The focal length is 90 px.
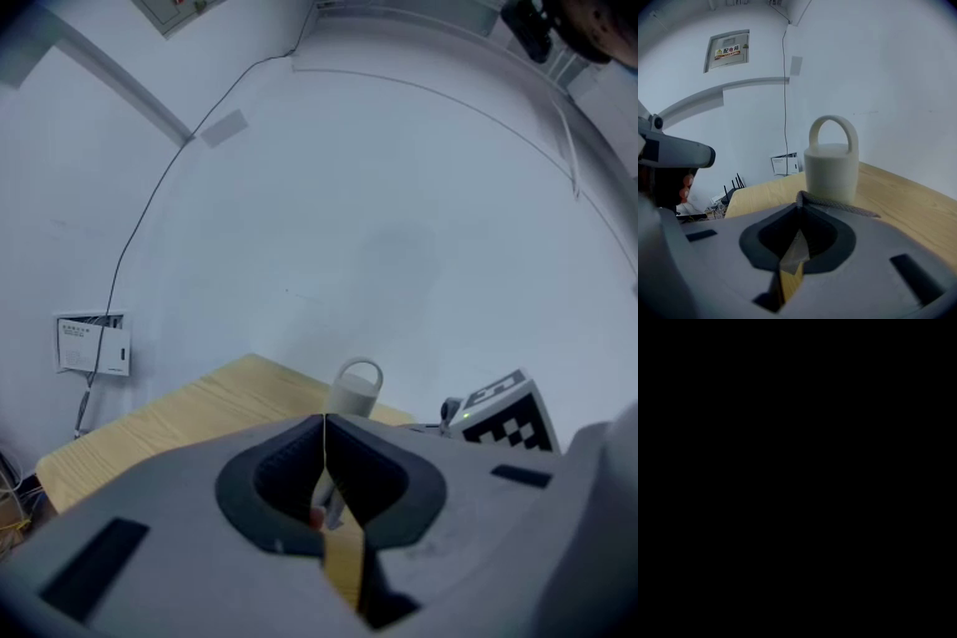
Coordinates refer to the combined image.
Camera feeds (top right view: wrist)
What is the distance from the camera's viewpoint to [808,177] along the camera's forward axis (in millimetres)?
94

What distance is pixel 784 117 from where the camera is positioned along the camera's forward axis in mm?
899

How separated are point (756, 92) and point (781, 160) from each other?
0.715 metres

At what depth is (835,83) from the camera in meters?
0.428

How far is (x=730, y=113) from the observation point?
71.6 centimetres

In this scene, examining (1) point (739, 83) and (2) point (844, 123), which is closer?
(2) point (844, 123)

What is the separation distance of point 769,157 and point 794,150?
279 mm

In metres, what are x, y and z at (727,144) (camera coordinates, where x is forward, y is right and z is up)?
(0.837, -0.724, 0.153)

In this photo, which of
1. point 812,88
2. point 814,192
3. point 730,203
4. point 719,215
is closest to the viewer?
point 814,192

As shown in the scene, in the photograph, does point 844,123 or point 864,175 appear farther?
point 864,175

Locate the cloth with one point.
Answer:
(839, 205)

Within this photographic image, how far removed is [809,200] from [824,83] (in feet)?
2.287

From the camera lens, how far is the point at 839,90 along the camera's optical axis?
0.419 meters

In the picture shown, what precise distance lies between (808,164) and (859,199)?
23.4cm

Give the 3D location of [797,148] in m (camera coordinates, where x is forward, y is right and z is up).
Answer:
(1.025, -0.004, 0.127)

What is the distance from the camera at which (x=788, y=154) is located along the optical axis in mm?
1011

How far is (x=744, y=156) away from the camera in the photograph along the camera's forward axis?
2.842 ft

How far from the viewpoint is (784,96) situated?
829 mm
